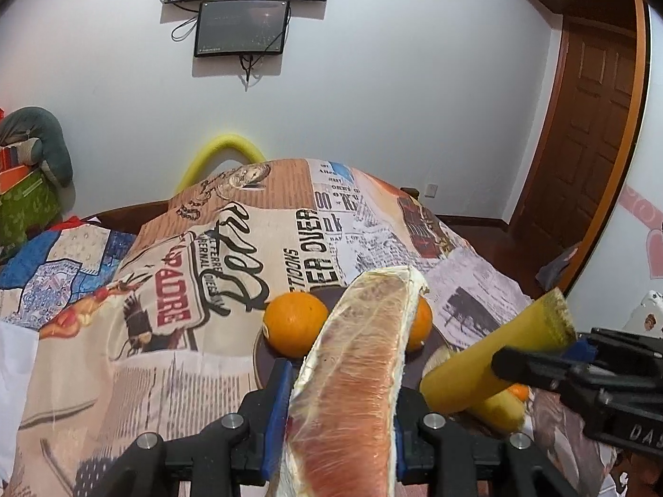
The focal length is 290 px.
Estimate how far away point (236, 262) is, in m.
0.39
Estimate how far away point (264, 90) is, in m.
1.09
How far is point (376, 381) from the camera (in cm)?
8.7
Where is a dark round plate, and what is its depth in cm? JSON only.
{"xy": [264, 355], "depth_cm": 24.9}
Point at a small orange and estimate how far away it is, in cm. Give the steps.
Position in the image: (296, 317)
Opposite edges: (276, 350), (307, 293)
Size in the image = √((307 − 276)² + (350 − 293)²) = 65 px
Actual size ≈ 5.9 cm
Depth = focal length × actual size ÷ size in the image = 290 × 5.9 ÷ 65 = 26.3 cm
